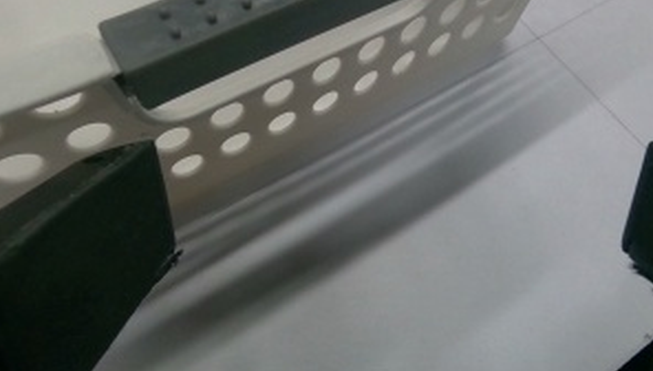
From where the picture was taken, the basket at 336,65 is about 0.133 m away.
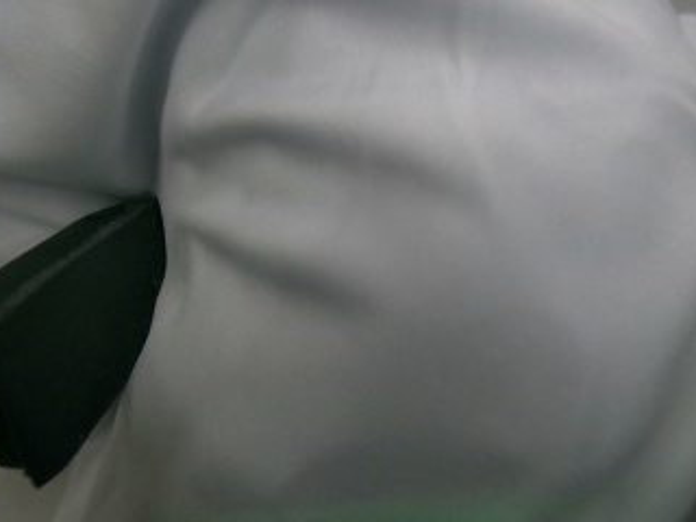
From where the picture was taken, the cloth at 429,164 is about 0.065 m away.
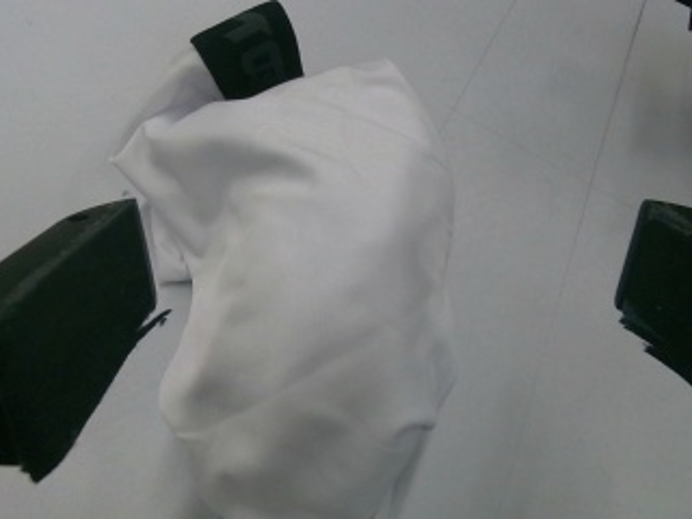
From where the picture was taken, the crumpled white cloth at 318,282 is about 0.134 m away.
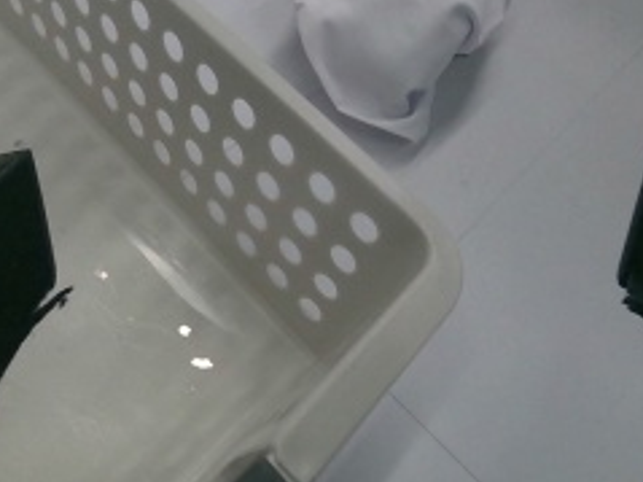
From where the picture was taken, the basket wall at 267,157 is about 0.159 m away.
